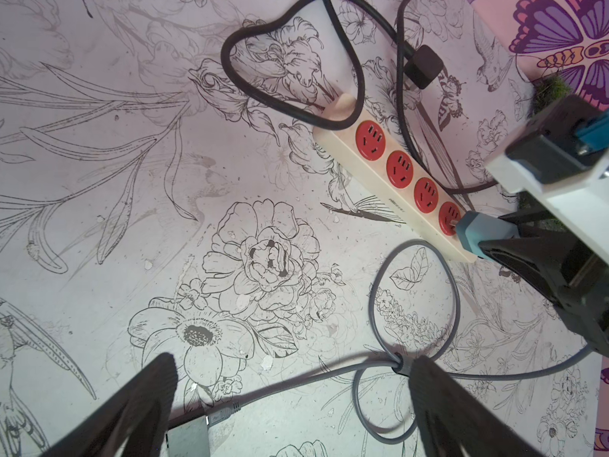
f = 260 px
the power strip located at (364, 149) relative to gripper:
6.7 centimeters right / 3.6 centimeters up / 19.0 centimeters forward
